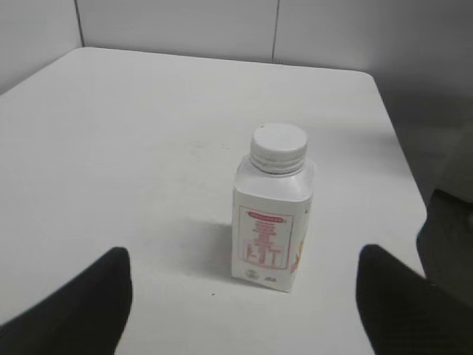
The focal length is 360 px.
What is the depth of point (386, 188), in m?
0.409
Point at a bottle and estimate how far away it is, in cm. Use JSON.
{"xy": [273, 188], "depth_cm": 24.9}
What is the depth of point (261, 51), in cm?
70.0
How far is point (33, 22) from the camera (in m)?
0.611
